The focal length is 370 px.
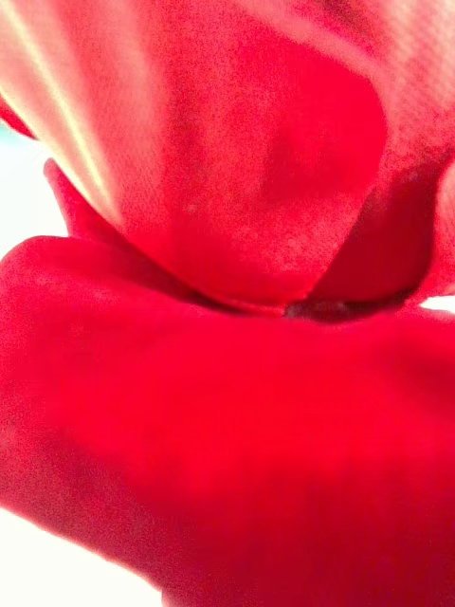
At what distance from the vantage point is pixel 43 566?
396 mm

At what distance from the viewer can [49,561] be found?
40.7cm

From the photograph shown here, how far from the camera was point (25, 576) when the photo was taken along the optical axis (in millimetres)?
376

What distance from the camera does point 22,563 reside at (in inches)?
14.92

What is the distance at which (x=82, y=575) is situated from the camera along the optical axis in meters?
0.43

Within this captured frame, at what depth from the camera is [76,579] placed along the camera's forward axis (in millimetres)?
424

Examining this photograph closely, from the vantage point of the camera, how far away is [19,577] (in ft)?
1.22
